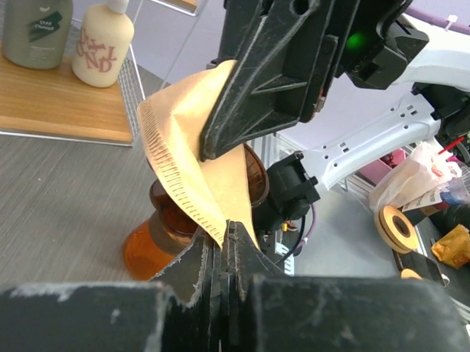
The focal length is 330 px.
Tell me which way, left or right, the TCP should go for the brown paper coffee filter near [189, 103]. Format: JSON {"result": "left"}
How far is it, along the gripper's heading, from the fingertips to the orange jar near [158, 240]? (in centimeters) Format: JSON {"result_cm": 11}
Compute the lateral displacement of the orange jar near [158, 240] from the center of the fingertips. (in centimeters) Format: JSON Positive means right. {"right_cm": -8}
